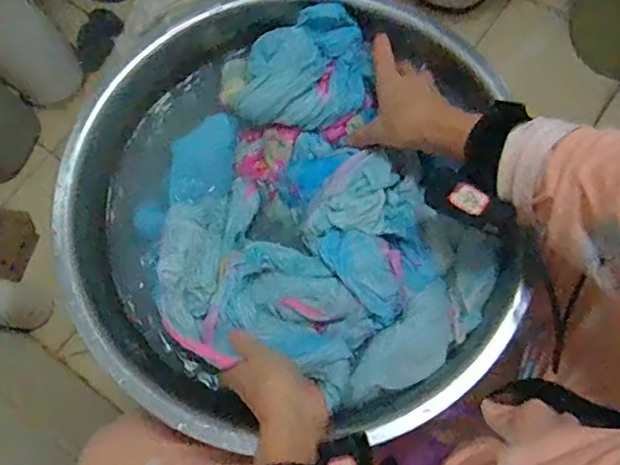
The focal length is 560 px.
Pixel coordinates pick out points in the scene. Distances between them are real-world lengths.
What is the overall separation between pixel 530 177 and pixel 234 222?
0.989 ft

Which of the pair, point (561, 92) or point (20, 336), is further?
point (561, 92)

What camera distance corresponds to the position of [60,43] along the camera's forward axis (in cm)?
122.5

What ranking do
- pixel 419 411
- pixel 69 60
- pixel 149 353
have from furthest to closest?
pixel 69 60 → pixel 149 353 → pixel 419 411

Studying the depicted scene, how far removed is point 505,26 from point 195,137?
928 mm

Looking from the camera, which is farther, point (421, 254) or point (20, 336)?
point (20, 336)

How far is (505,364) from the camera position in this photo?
0.58 meters

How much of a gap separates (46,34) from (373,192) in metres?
0.99

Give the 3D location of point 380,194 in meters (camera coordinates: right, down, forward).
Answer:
(0.067, -0.037, 0.532)

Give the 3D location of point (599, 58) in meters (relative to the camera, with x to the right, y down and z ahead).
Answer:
(0.615, -0.369, 1.164)

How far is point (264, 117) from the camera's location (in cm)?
59.3

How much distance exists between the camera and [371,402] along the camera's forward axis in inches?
20.34

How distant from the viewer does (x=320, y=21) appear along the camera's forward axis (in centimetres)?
55.7

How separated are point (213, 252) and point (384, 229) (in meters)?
0.16

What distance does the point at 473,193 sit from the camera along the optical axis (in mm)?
434

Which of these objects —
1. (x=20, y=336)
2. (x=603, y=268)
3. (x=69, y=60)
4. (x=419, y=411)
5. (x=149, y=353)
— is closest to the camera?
(x=603, y=268)

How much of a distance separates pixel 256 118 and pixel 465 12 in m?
0.91

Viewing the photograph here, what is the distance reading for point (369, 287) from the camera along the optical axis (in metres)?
0.52

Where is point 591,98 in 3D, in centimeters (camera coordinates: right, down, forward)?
(63.2, -30.1, 123.3)

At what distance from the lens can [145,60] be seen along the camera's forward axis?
1.955 ft

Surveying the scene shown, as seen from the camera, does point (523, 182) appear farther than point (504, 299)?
No

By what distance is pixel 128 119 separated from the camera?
1.959 feet

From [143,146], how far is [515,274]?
0.40 metres
